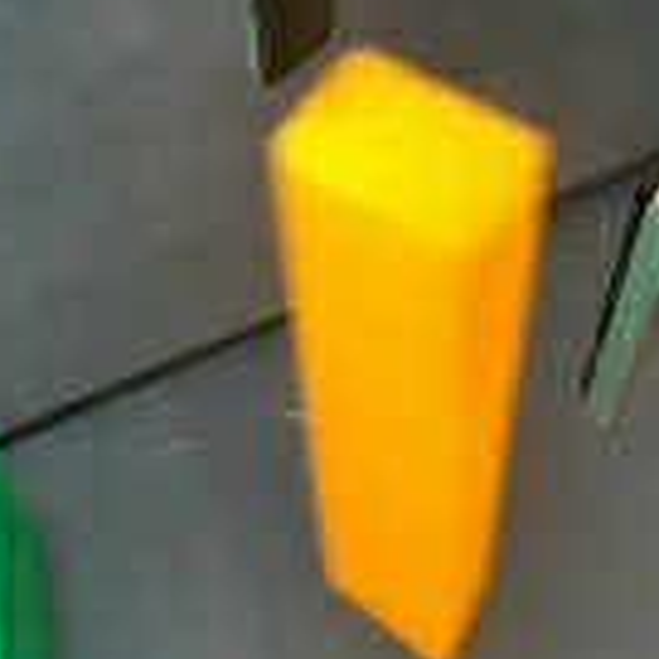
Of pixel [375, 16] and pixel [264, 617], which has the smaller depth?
Pixel [264, 617].
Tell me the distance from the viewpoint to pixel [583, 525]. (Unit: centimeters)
27.6 cm.
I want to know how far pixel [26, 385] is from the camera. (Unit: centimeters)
30.8 cm.
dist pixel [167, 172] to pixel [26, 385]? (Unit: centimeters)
8.4 cm.
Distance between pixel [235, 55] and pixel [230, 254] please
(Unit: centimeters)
6.1 cm.
